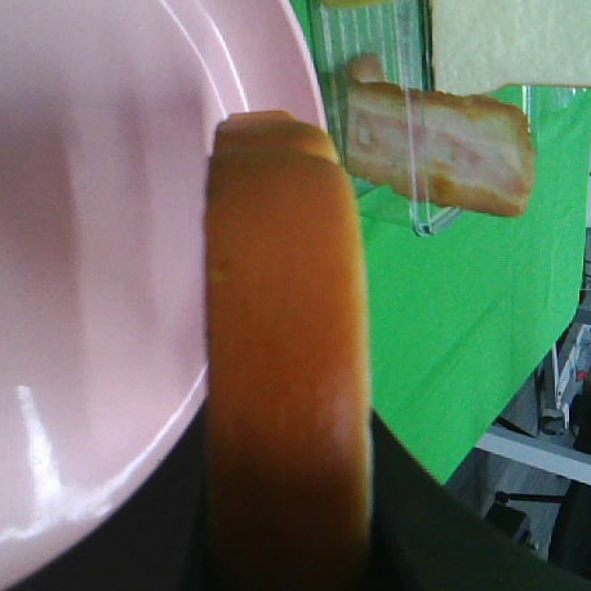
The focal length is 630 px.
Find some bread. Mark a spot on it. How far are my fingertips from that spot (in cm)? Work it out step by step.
Where the fingertips would meet: pixel (279, 438), depth ≈ 12.1 cm
Bread: pixel (289, 390), depth ≈ 7.0 cm
Ahead = object depth - fingertip depth = 7.0 - 12.1 = -5.1 cm
Right of the fingertips ≈ 0.1 cm
Down from the fingertips ≈ -1.9 cm
Total distance = √(ahead² + right² + down²) = √((-5.1)² + 0.1² + (-1.9)²) = 5.4 cm
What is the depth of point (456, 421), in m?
0.451
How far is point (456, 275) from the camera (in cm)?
41.4
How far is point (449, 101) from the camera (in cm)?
23.8
